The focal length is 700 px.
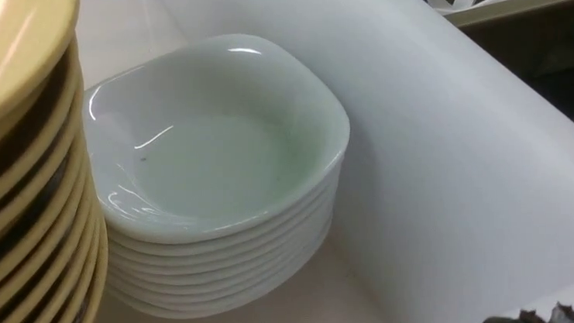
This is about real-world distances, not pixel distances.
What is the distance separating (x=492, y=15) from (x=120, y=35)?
0.281 m

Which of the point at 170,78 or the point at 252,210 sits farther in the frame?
the point at 170,78

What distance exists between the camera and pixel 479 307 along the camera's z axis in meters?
0.291

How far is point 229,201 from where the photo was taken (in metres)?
0.326

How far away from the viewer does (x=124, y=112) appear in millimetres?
355

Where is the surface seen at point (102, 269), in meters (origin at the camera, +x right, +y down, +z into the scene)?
(-0.072, 0.043, 0.272)

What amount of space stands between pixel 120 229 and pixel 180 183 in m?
0.050

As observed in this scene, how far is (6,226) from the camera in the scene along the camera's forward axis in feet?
0.616

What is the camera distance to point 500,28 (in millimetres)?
421

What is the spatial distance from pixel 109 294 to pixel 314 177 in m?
0.138

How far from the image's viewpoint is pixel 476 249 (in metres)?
0.282

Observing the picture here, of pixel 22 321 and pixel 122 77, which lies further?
pixel 122 77

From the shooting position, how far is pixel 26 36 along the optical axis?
0.652ft

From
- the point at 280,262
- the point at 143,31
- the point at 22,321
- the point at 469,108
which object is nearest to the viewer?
the point at 22,321

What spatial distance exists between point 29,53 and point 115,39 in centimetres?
36.2

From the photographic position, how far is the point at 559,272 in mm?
242

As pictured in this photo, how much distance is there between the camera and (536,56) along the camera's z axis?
1.564 feet

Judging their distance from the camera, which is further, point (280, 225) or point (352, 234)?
point (352, 234)

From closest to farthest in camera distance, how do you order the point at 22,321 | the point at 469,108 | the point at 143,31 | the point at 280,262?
the point at 22,321 → the point at 469,108 → the point at 280,262 → the point at 143,31

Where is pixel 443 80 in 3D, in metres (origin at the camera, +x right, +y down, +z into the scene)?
(0.061, -0.031, 0.274)

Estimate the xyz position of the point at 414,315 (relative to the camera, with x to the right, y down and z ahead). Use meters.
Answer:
(0.063, 0.076, 0.341)

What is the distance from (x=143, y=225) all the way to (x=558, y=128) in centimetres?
16.5

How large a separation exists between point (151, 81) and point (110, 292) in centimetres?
11.1
